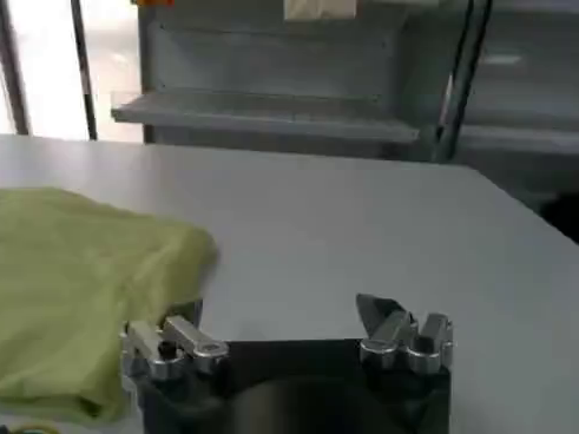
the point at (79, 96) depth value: 1.70m
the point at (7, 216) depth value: 0.36m
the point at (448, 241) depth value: 0.40m
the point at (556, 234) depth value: 0.44m
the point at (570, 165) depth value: 1.53m
